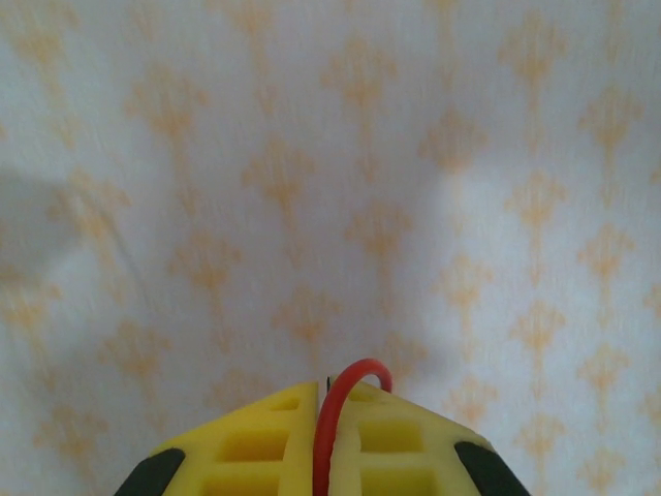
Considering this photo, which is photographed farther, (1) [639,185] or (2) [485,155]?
(1) [639,185]

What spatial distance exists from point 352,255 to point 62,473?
312mm

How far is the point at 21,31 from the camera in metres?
0.27

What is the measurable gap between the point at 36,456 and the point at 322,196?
1.061 ft

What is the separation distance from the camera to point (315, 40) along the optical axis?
0.965 feet

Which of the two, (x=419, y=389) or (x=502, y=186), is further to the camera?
(x=419, y=389)

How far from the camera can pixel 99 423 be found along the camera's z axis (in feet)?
1.12

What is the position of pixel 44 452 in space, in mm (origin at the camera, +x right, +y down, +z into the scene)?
(-236, 171, 339)

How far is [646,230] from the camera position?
0.38 meters

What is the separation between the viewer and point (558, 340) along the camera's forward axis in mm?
390

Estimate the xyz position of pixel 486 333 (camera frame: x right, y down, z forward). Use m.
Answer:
(0.150, 0.078, 0.376)

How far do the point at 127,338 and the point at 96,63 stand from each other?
20.6cm

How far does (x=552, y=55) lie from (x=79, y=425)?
49.3cm

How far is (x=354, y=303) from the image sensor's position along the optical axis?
0.35 meters

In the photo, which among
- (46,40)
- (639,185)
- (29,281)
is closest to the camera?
(46,40)

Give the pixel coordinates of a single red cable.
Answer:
(355,371)

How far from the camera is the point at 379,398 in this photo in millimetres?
80

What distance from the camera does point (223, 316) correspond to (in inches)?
13.16
